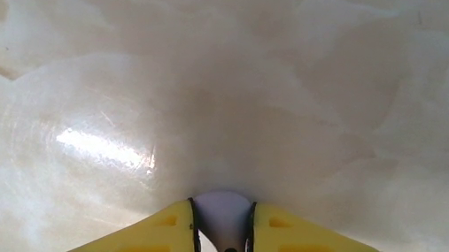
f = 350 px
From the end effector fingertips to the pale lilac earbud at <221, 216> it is 0.2 cm.
